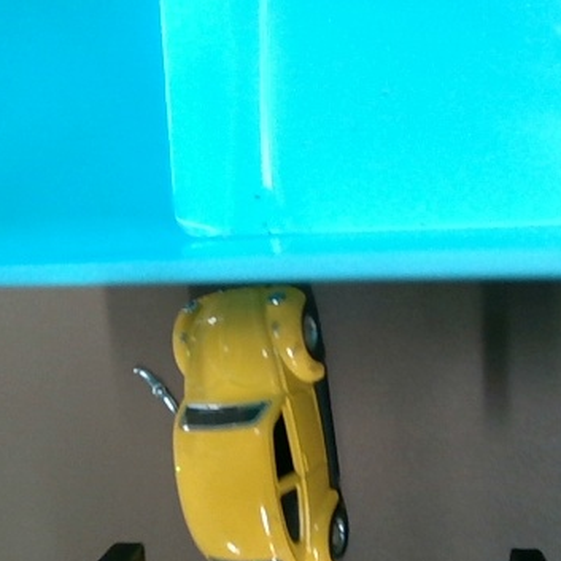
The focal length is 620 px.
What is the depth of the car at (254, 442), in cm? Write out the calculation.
Physical span ~ 5.2 cm
Opposite edges: (175, 459), (332, 426)
Span in pixels = sqrt((332 - 175)**2 + (459 - 426)**2) = 160 px
Distance from the camera = focal length * physical span / span in pixels = 620 * 5.2 / 160 = 20.1 cm
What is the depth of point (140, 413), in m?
0.24
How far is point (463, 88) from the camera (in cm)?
18.5
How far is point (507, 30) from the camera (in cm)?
17.8
